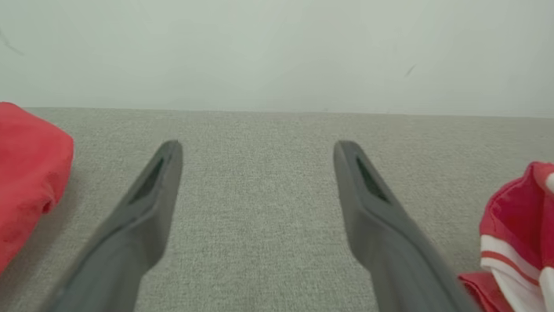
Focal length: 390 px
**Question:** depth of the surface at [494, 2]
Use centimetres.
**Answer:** 52.6 cm

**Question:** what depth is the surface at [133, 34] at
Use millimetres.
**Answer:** 475 mm

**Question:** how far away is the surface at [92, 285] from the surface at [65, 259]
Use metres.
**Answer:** 0.165 m

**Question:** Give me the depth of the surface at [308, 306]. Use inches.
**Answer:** 7.7 in

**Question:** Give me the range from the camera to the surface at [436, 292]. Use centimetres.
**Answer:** 6.7 cm

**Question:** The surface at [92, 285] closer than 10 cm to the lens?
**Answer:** yep

